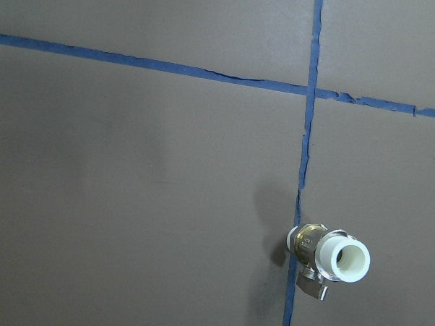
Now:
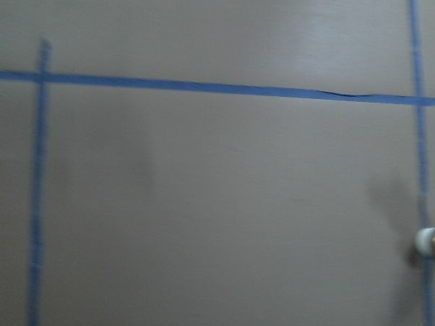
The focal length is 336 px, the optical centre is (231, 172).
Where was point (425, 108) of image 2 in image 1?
[316, 100]
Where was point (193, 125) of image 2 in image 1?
[56, 87]
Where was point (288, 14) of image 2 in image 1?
out of view
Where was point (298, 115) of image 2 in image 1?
[176, 91]
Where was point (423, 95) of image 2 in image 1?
[316, 85]
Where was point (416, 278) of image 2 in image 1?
[282, 276]
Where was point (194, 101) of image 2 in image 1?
[61, 62]
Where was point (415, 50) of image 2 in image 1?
[314, 38]
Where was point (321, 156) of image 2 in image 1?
[196, 138]
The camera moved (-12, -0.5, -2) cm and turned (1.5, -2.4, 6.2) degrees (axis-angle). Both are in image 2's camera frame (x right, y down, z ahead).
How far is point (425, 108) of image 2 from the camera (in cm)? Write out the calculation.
Match in image 1: (316, 100)
Lens distortion: small
Without the rotation = (316, 100) rotated by (-1.5, 2.4, -6.2) degrees = (323, 99)
Shift in x = 323 − 425 = -102 px
Pixels from centre = 323 − 231 = 92 px
Depth = (focal length × move right − pixels from centre × move ahead) / shift = (336 × (-12) − 92 × (-2)) / (-102) = (-4032 − (-184)) / (-102) = -3848 / (-102) = 37.7 cm
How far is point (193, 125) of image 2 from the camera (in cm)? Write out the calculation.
Match in image 1: (56, 87)
Lens distortion: small
Without the rotation = (56, 87) rotated by (-1.5, 2.4, -6.2) degrees = (67, 116)
Shift in x = 67 − 193 = -126 px
Pixels from centre = 67 − 231 = -164 px
Depth = (focal length × move right − pixels from centre × move ahead) / shift = (336 × (-12) − (-164) × (-2)) / (-126) = (-4032 − 328) / (-126) = -4360 / (-126) = 34.6 cm
